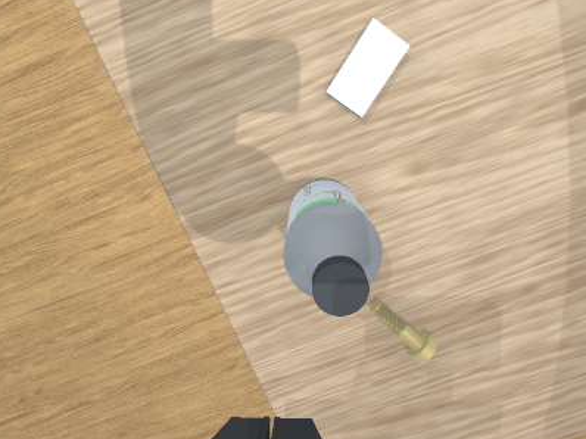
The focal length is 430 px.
Of the bottle near (329, 240) and the bolt near (415, 342), the shallower in depth is the bottle.
Between the spot at pixel (2, 349) and the spot at pixel (405, 33), the nearer to the camera turns out to be the spot at pixel (405, 33).
The photo places the block near (367, 68) at a depth of 14.2 in.
The camera's distance to the spot at pixel (461, 286) comes out to 16.9 in.
Between the spot at pixel (8, 61) and the spot at pixel (457, 369), the object deeper in the scene is the spot at pixel (8, 61).
The Euclidean distance from the bolt near (415, 342) to the bottle near (329, 240) measures 9.0 in.
